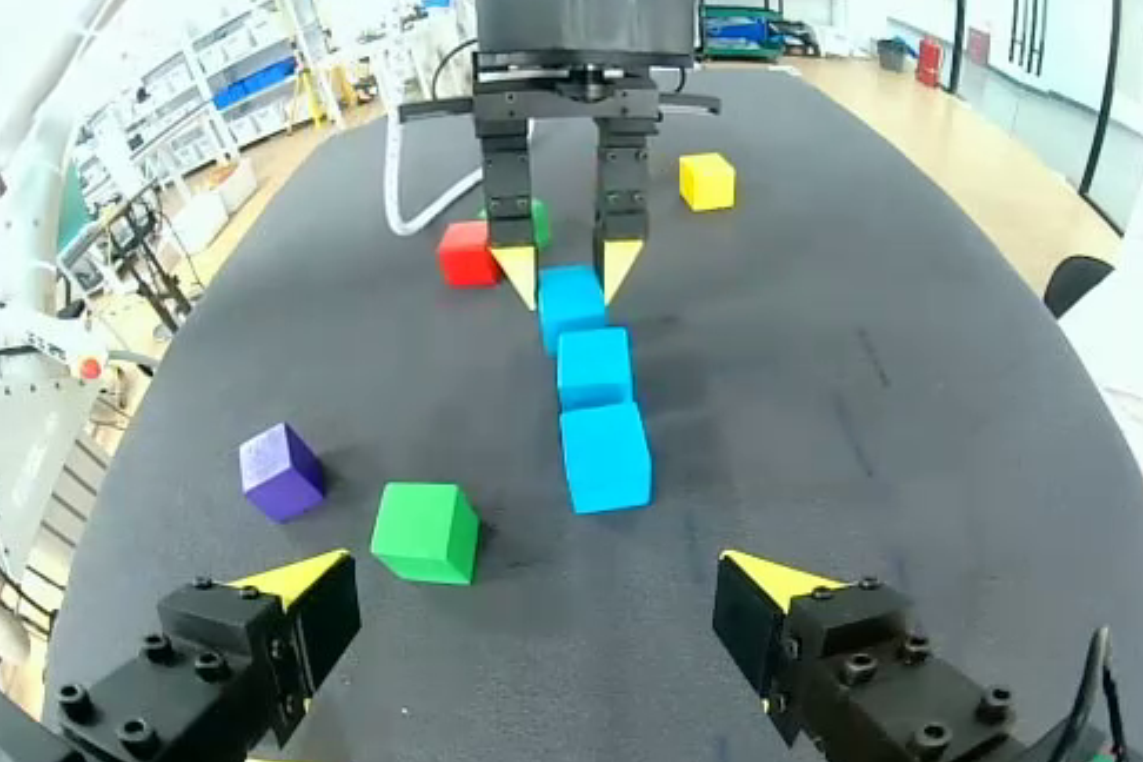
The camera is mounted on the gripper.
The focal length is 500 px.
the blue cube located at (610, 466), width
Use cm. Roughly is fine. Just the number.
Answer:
3
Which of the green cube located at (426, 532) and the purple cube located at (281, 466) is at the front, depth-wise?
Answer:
green cube
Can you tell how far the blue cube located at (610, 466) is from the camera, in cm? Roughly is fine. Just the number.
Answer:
17
